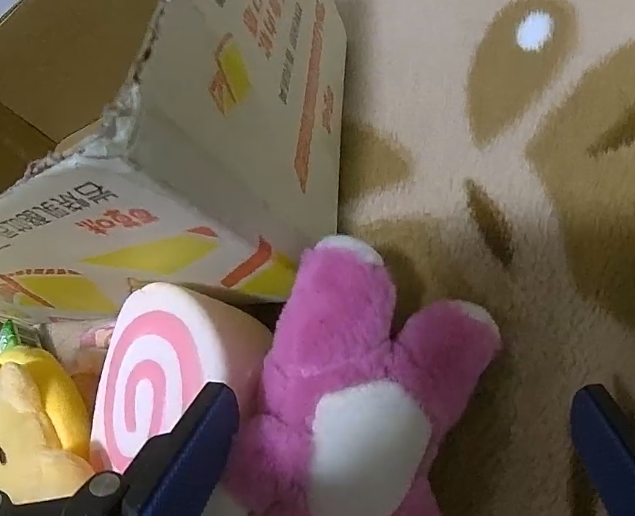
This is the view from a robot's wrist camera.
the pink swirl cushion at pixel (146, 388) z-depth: 5.2 inches
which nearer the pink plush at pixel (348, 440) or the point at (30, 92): the pink plush at pixel (348, 440)
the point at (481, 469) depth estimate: 4.9 inches
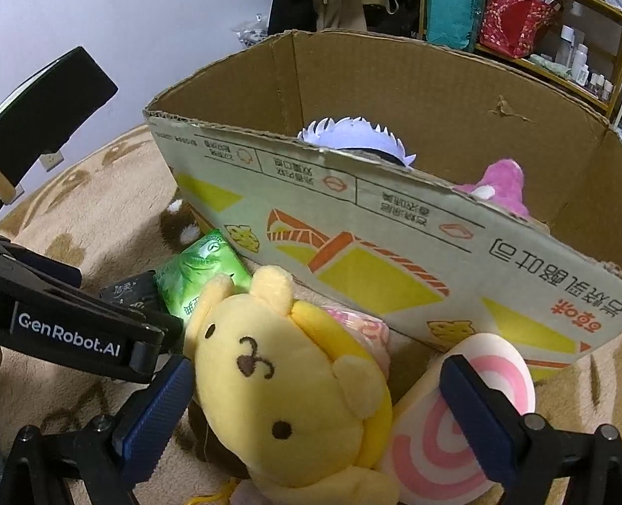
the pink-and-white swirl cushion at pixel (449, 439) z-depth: 3.5 inches
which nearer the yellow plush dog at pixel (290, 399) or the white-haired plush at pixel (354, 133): the yellow plush dog
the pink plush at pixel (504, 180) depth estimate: 6.2 inches
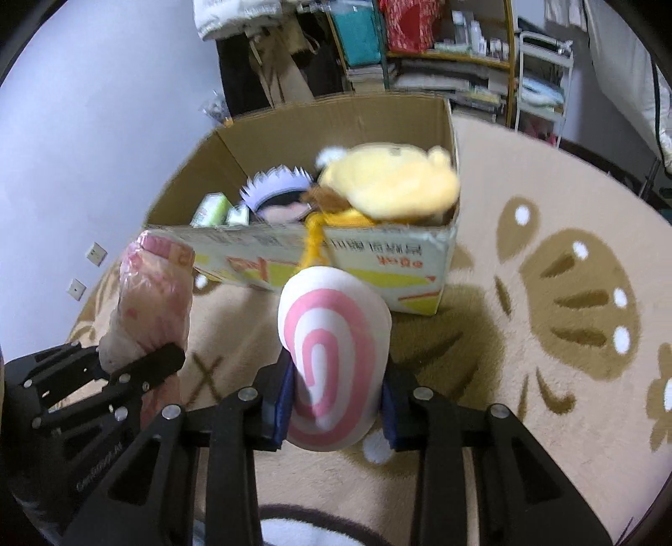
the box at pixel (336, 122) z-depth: 8.3 inches
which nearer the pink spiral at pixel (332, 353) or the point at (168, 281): the pink spiral at pixel (332, 353)
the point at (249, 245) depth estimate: 6.4 inches
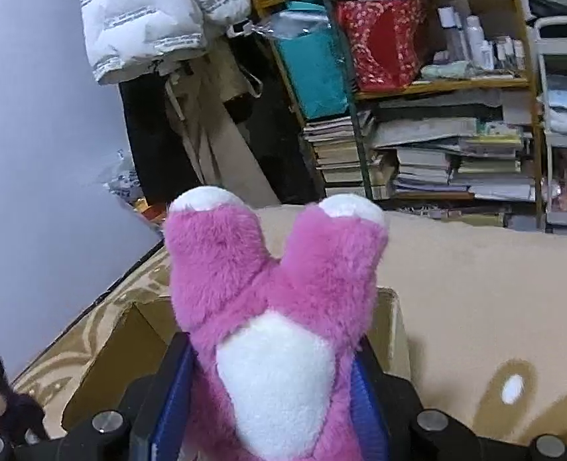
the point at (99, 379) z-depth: 12.5 inches
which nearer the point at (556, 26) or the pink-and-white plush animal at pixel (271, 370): the pink-and-white plush animal at pixel (271, 370)
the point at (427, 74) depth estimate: 39.0 inches
